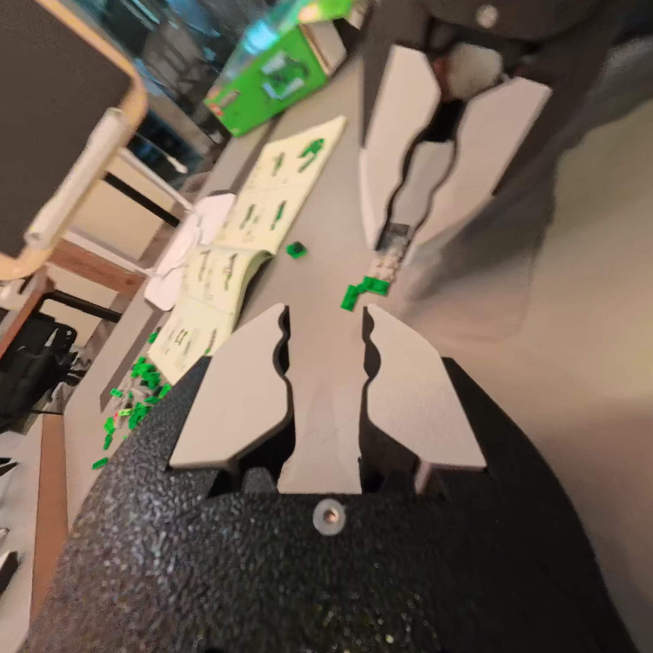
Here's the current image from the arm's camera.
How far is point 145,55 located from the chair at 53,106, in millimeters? 3984 millimeters
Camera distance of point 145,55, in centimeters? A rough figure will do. 291 centimeters
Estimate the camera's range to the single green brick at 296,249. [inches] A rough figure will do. 11 inches
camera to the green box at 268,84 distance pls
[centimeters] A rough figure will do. 45 centimeters
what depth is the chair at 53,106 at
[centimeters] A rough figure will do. 34 centimeters
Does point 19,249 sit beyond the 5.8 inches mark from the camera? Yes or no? yes
